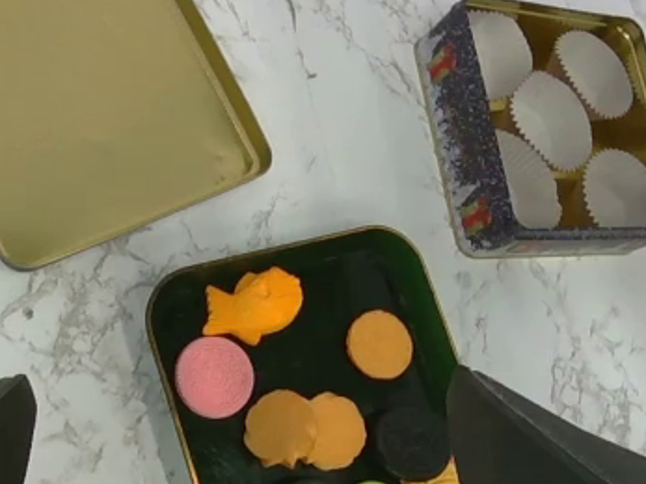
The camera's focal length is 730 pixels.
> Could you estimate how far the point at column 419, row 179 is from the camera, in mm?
513 mm
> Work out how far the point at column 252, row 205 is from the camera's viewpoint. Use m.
0.446 m
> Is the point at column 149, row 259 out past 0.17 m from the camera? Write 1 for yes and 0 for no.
1
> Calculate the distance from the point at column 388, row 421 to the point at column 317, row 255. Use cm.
10.6 cm
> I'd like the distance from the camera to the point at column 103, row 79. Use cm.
42.6 cm
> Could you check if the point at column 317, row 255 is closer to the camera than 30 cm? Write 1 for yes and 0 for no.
0
